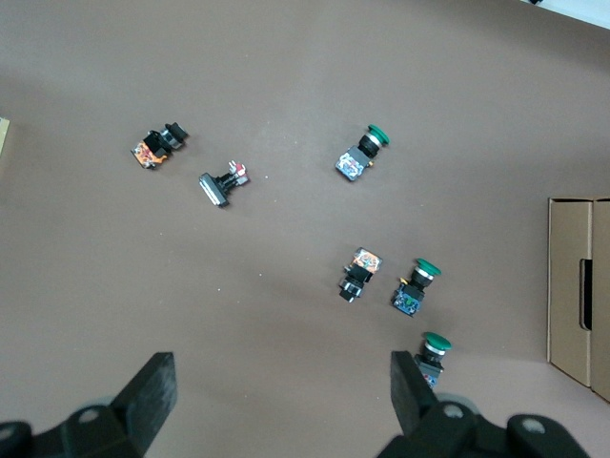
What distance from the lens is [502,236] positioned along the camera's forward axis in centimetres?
52.7

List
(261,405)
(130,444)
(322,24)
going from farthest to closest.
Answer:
(261,405)
(322,24)
(130,444)

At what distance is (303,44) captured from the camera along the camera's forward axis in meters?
0.53

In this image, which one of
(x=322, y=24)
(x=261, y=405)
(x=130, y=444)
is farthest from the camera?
(x=261, y=405)

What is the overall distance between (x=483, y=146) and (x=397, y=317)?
10.79 inches

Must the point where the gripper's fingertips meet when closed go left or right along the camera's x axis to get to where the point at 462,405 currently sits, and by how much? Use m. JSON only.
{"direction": "right", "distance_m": 0.056}

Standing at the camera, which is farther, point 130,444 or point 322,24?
point 322,24

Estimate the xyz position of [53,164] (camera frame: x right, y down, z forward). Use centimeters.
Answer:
(-38.7, -10.1, 55.8)

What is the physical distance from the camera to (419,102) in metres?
0.52

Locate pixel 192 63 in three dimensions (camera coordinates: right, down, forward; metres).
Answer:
(-0.169, -0.245, 0.538)

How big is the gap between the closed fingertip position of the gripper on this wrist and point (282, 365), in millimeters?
419

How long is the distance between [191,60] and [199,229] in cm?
24.8

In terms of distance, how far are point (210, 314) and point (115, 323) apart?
15.1cm

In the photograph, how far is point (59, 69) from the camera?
549mm

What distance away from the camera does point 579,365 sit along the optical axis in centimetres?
46.9

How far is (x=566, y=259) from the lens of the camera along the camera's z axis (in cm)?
48.6

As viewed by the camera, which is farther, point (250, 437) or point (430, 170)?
point (250, 437)

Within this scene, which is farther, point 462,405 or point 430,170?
point 430,170

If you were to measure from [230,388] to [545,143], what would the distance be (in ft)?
1.92

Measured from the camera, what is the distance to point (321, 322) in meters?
0.55

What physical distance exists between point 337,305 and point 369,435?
20.5cm

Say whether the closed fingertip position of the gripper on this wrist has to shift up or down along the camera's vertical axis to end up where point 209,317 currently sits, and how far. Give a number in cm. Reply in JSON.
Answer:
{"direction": "down", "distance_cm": 7.2}

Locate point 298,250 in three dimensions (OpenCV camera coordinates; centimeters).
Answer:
(-1.2, 2.9, 54.5)

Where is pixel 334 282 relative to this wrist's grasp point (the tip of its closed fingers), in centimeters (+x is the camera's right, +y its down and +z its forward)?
(5.0, 1.7, 38.1)

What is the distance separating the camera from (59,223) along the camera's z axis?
1.849 ft

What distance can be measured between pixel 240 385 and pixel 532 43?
0.65 metres

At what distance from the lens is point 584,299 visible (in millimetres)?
453
